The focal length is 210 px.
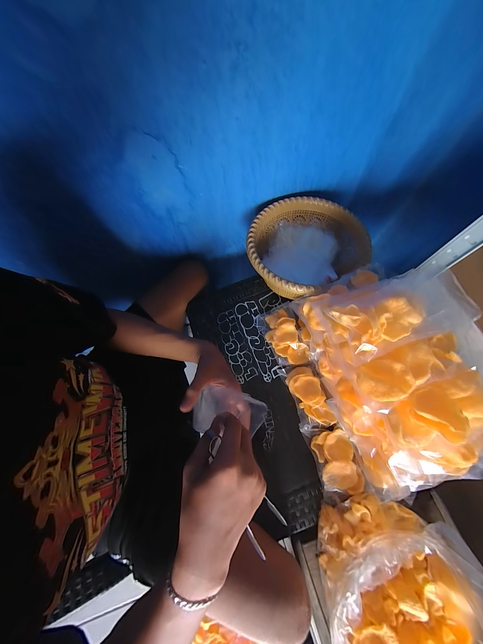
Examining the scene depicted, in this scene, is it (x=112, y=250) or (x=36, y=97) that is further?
(x=112, y=250)

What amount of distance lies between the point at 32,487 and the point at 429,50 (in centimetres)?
82.8

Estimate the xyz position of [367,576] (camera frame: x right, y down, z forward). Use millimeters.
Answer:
(164, 330, 266)

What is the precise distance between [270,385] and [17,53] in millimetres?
589

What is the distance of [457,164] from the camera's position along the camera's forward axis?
560 mm

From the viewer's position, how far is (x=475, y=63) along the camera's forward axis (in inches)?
14.83

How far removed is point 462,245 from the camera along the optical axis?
12.54 inches

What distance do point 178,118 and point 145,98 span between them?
5.0 centimetres

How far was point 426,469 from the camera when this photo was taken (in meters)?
0.268

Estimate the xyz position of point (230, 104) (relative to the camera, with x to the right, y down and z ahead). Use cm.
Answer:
(-1.8, -34.2, 32.2)

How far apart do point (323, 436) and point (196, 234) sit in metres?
0.547

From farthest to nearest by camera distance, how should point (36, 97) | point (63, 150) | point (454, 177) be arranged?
point (454, 177) → point (63, 150) → point (36, 97)

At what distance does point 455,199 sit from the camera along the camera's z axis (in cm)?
64.5

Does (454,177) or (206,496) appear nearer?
(206,496)

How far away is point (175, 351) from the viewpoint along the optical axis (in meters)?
0.382

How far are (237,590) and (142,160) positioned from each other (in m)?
0.681

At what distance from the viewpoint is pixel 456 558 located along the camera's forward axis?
0.271 meters

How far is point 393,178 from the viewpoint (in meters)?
0.585

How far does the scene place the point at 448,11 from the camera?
31.3cm

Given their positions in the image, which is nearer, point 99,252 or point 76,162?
point 76,162

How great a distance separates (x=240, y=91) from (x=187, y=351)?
0.422 meters

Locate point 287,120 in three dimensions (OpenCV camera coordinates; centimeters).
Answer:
(8.1, -35.9, 36.6)

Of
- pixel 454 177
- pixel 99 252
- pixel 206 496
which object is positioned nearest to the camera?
pixel 206 496
